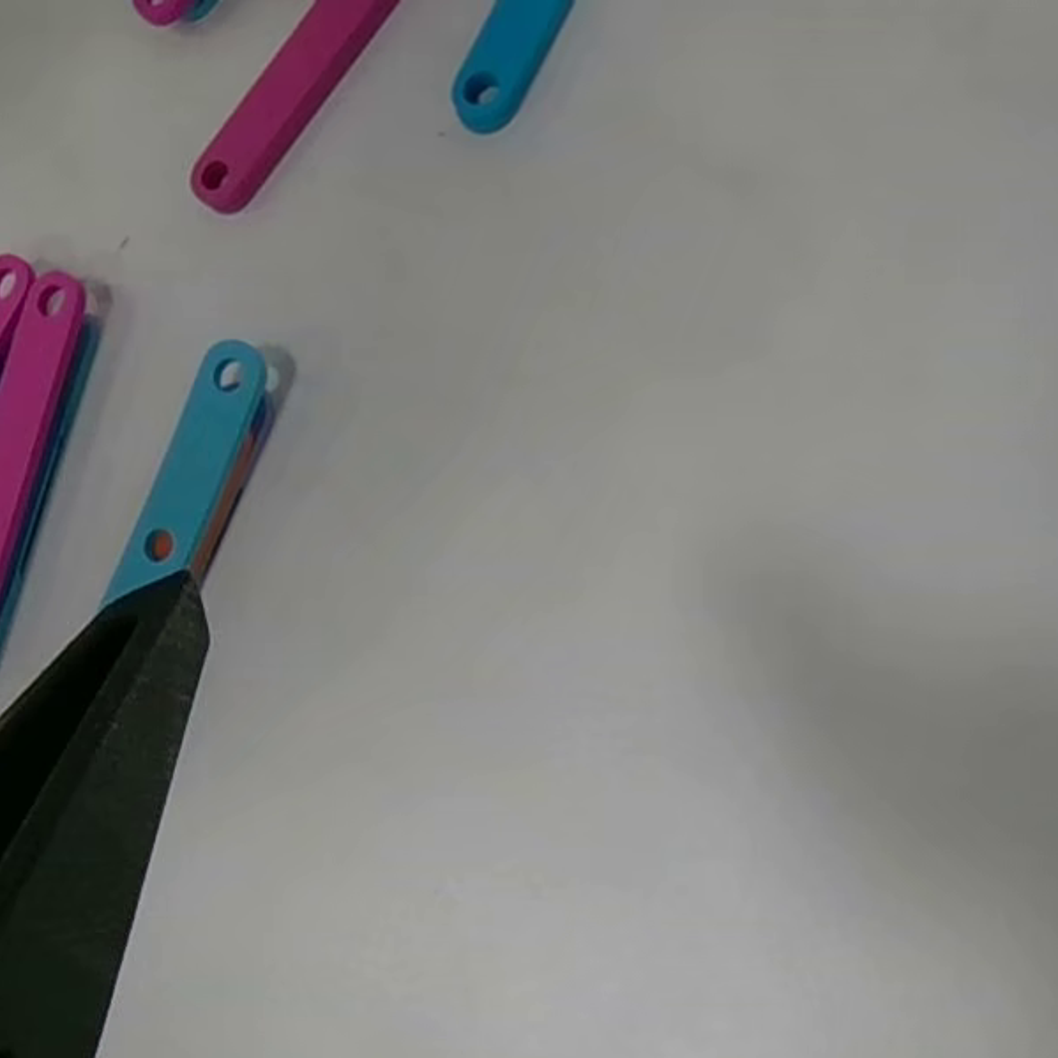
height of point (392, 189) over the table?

About 0.0 centimeters

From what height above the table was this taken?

About 26.8 centimeters

